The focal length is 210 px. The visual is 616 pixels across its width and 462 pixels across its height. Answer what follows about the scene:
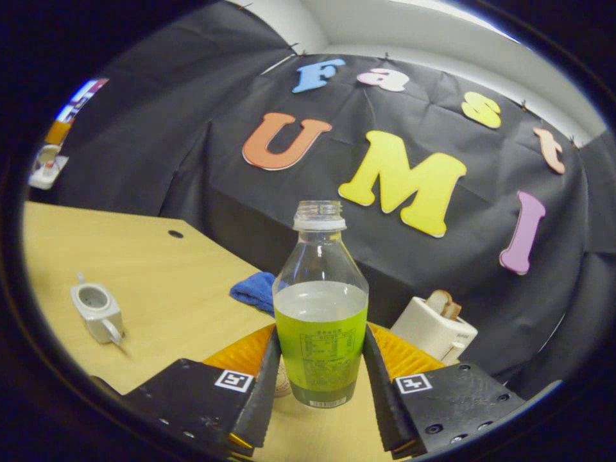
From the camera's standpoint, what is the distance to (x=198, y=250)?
64.3 cm

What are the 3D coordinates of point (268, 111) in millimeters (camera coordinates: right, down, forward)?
(-220, -694, 886)

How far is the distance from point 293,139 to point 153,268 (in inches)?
28.84

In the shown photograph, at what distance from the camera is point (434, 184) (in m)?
0.557

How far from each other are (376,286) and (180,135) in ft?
3.973

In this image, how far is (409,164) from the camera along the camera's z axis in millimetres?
600

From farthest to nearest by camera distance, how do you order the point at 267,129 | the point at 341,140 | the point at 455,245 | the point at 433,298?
the point at 267,129, the point at 341,140, the point at 455,245, the point at 433,298

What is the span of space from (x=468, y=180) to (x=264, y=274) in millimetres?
728

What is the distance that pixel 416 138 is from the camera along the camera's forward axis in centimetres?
60.8

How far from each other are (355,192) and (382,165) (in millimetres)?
149

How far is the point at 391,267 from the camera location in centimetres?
56.1

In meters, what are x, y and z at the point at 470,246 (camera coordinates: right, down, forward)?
(0.484, 0.049, 0.476)

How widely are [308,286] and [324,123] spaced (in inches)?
33.45

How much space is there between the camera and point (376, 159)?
2.115 feet

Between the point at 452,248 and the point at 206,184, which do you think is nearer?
the point at 452,248

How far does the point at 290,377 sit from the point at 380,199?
23.74 inches

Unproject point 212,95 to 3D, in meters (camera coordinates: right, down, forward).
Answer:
(-0.572, -0.874, 0.835)

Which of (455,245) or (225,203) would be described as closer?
(455,245)

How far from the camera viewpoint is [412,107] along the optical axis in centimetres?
63.6

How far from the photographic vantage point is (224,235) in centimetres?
80.7

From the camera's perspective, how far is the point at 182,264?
48.3cm

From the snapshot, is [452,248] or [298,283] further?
[452,248]

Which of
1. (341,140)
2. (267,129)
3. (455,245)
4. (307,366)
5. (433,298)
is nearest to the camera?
(307,366)
